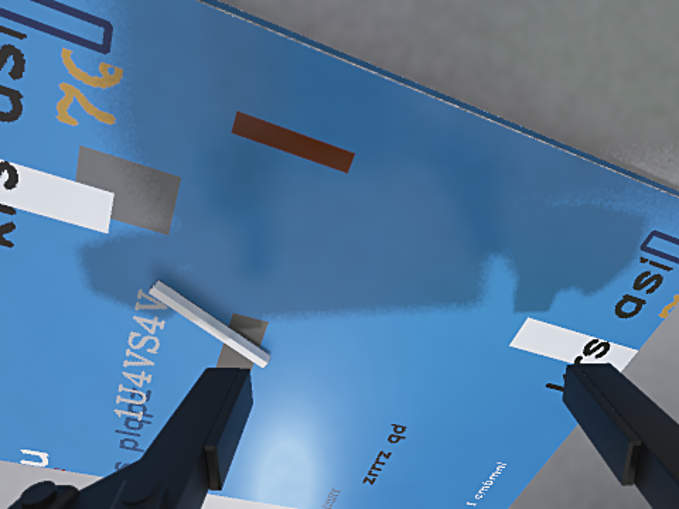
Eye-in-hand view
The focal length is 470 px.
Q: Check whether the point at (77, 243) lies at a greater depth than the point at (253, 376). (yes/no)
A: no
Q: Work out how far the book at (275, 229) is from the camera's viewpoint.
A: about 125 millimeters
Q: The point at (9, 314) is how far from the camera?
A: about 135 millimeters
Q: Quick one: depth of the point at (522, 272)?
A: about 134 millimeters
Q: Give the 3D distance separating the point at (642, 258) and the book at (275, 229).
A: about 107 millimeters
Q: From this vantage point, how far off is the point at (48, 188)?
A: about 118 millimeters
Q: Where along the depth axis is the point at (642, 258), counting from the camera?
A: about 134 millimeters
